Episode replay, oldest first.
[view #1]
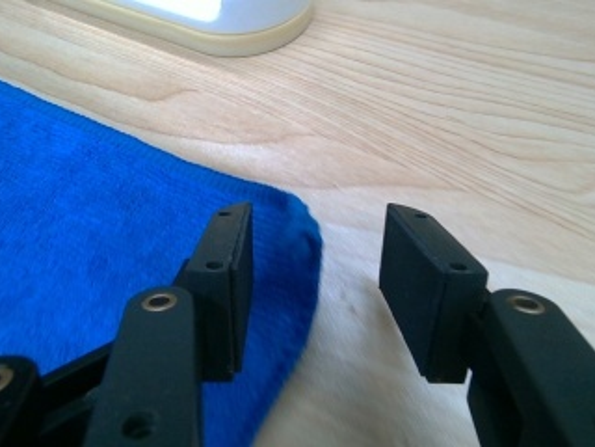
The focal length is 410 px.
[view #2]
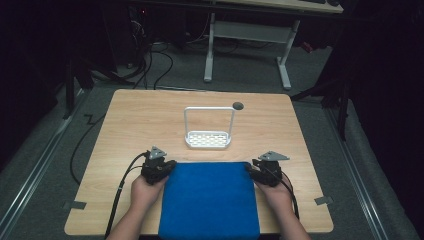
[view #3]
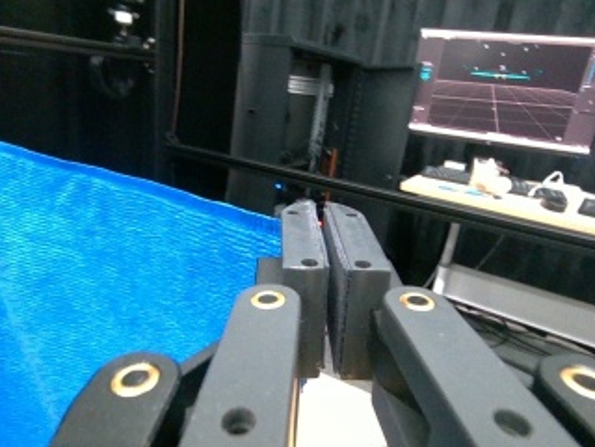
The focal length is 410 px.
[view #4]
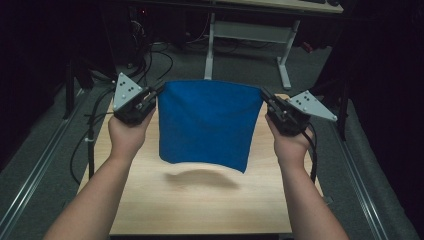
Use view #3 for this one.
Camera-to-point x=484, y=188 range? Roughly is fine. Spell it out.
one hundred twenty centimetres
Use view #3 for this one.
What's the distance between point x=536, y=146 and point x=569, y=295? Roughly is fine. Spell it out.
seventy-six centimetres
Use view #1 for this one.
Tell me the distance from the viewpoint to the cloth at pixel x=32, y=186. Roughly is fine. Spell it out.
fourteen centimetres
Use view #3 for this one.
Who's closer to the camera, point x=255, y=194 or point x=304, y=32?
point x=255, y=194
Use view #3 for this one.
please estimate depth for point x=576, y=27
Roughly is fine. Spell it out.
one hundred fifty-eight centimetres
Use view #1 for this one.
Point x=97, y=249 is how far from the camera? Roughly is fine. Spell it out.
thirteen centimetres
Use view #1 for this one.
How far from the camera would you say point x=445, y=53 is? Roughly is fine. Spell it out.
seventeen centimetres
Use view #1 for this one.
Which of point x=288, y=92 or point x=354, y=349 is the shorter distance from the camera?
point x=354, y=349
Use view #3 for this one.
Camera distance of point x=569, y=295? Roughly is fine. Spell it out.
one hundred seventy-five centimetres
